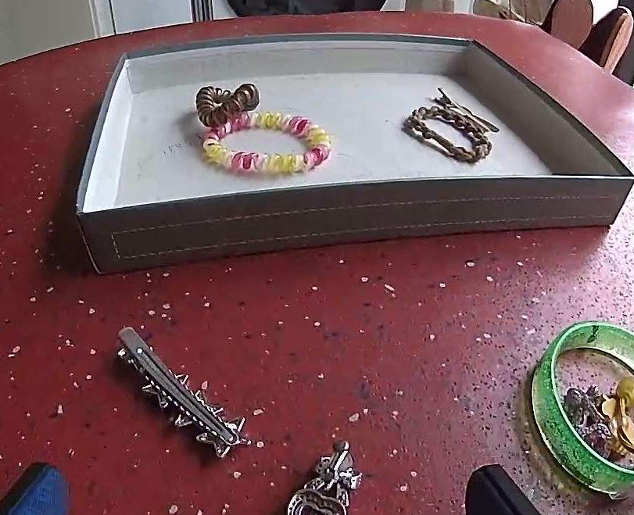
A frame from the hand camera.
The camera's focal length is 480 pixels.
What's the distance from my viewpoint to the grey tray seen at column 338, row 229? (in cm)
Estimated at 21.4 cm.
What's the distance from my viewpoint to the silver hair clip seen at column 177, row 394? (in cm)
Estimated at 15.3 cm.
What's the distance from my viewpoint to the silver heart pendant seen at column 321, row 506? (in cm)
Estimated at 13.1 cm.
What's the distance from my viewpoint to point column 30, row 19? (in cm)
Estimated at 85.2 cm.
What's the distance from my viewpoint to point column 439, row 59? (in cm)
Estimated at 38.4 cm.
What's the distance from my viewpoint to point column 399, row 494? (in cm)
Estimated at 13.9 cm.
